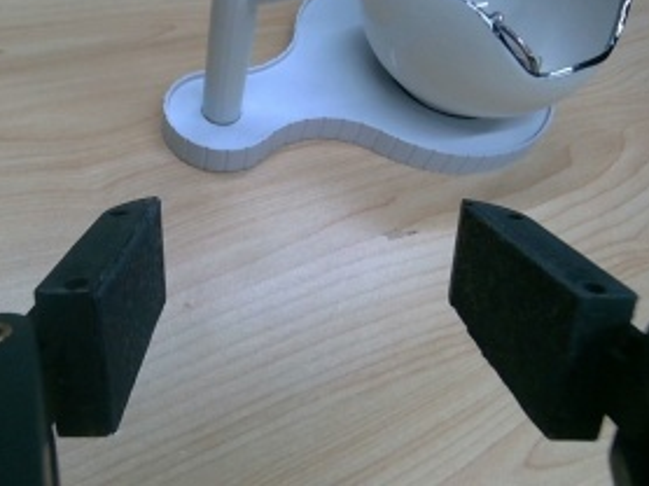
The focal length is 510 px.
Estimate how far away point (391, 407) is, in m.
0.202
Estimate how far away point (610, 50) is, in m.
0.247
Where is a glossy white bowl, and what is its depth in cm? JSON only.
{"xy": [540, 22], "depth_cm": 29.9}
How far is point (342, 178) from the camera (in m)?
0.265
